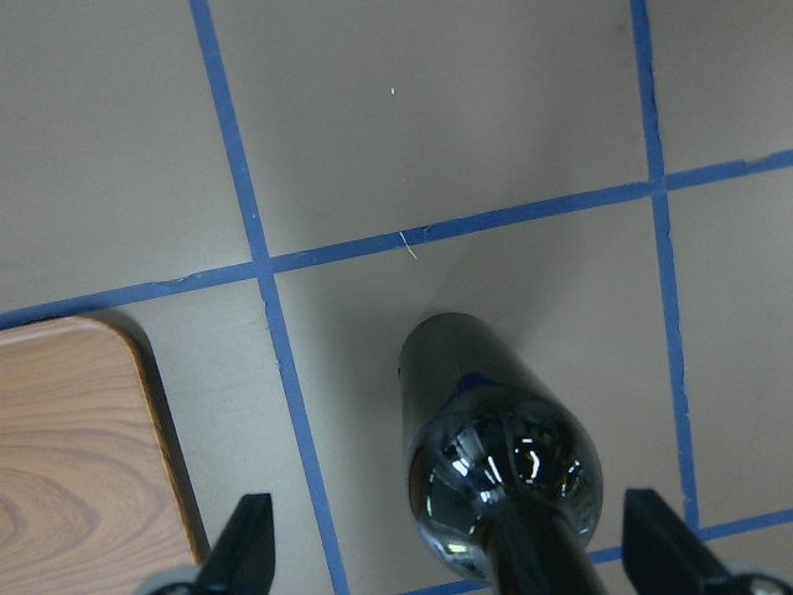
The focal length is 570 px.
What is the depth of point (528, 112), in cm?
33.3
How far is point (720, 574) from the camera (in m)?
0.11
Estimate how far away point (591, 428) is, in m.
0.37
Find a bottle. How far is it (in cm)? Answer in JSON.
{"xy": [504, 477], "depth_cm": 17.5}
